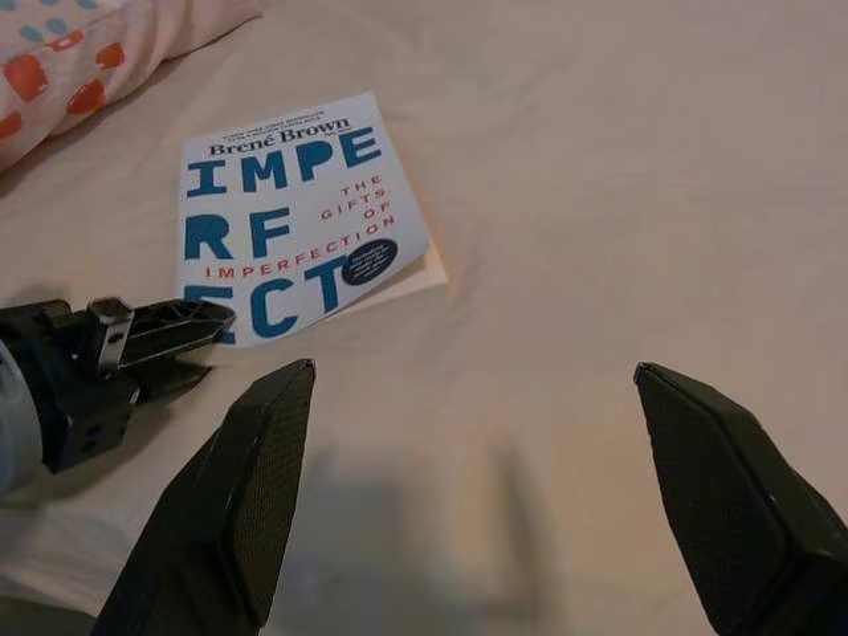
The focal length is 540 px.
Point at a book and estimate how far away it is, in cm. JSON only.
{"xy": [301, 217], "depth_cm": 30.5}
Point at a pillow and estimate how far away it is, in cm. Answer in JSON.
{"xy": [74, 56], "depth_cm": 38.8}
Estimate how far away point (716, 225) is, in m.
0.276
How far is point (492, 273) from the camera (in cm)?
27.4
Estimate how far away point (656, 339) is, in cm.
23.7
